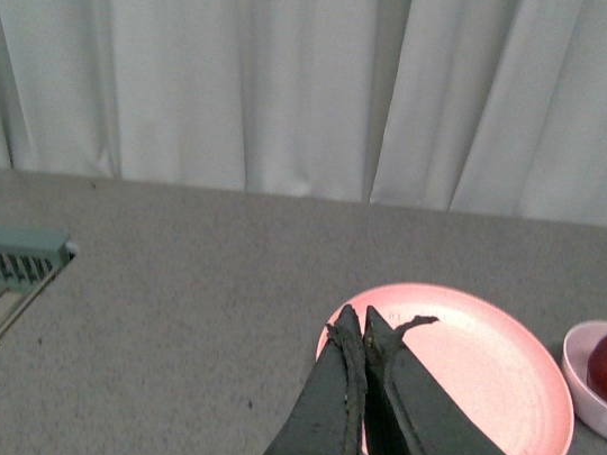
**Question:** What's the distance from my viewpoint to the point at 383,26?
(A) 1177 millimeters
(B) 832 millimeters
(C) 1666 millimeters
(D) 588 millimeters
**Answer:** D

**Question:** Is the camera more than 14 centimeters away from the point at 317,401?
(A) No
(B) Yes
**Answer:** A

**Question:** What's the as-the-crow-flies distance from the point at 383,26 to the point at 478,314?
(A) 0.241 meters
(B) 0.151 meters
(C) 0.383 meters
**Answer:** C

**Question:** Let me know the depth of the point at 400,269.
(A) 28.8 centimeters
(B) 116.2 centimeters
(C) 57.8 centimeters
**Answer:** C

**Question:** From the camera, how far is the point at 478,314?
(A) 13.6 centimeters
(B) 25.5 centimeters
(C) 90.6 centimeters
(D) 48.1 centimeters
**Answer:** D

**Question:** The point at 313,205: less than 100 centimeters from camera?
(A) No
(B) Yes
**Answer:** B

